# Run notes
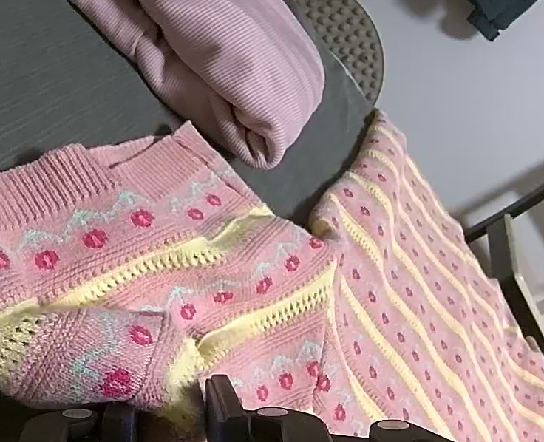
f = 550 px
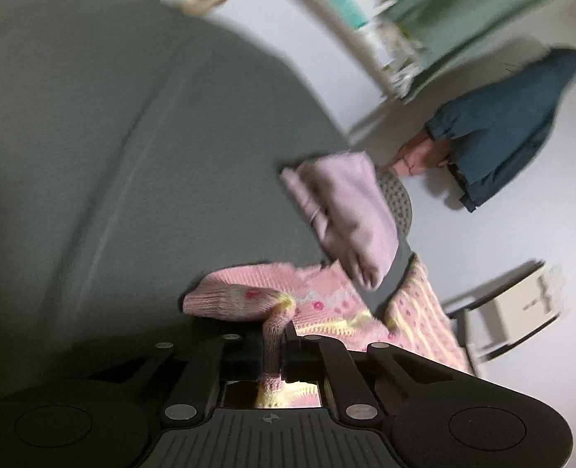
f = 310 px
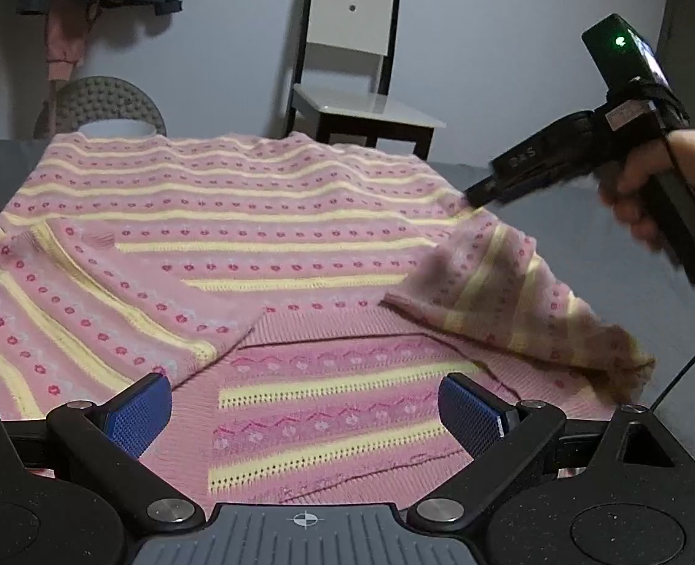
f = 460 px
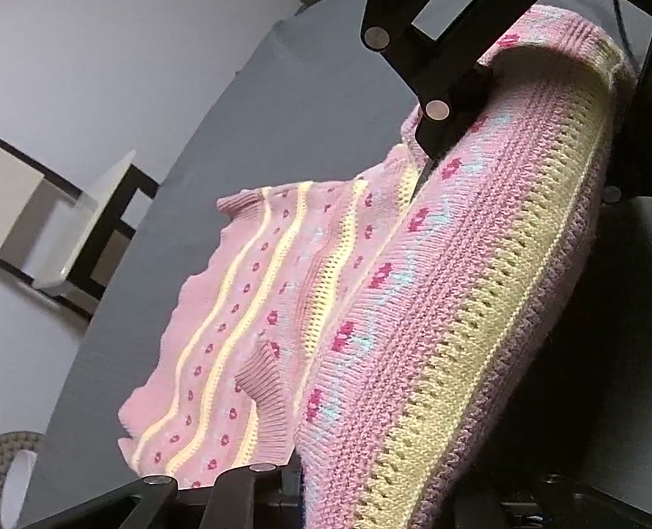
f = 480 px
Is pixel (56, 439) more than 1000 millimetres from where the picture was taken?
no
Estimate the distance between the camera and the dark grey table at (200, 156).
746 millimetres
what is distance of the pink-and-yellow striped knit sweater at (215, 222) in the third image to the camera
373 millimetres
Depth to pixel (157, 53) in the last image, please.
1912 millimetres
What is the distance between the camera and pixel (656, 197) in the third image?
259 millimetres
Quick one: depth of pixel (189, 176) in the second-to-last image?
437 millimetres
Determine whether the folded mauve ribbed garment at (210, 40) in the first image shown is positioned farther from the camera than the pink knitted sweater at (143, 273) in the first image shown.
yes
